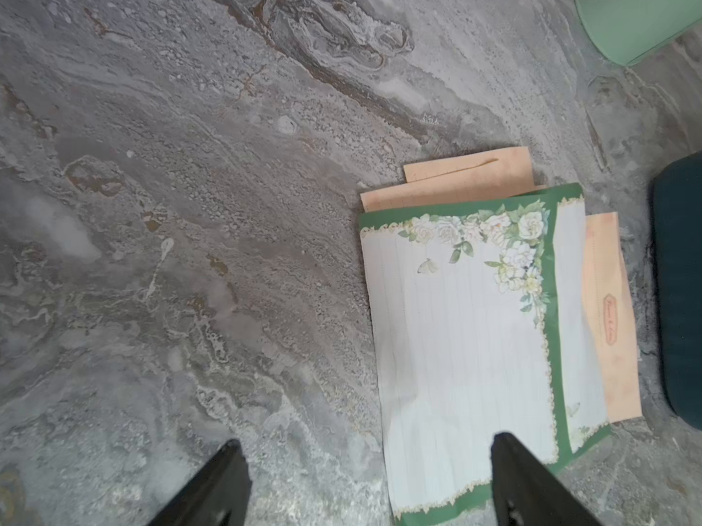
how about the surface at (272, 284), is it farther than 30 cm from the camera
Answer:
No
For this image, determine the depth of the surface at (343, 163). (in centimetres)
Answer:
19.2 cm
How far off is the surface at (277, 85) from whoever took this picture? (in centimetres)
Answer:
18.5 cm
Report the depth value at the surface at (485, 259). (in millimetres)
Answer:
188 mm
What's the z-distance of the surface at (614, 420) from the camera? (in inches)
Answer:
8.5 in
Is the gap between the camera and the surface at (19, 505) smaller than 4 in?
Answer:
No
